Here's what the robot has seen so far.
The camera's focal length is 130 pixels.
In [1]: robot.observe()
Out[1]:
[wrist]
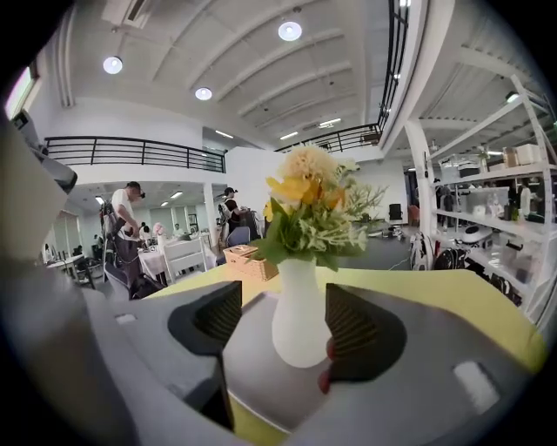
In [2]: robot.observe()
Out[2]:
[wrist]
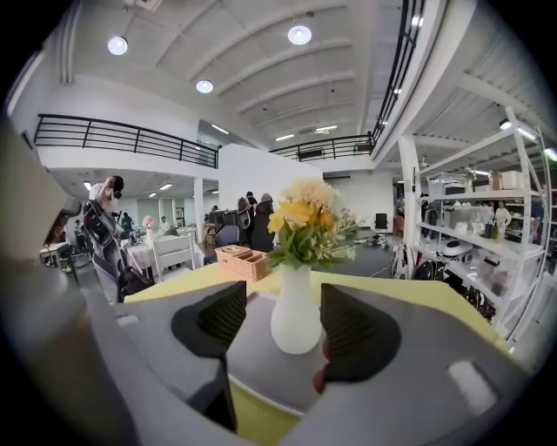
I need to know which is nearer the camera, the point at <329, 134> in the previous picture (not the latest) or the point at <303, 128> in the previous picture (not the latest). the point at <329, 134> in the previous picture (not the latest)
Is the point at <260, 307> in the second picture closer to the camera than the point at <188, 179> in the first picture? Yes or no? yes
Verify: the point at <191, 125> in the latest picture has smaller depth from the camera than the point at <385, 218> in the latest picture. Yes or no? yes
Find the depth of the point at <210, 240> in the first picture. approx. 4.26 meters
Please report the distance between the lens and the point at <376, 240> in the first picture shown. approx. 2.68 meters
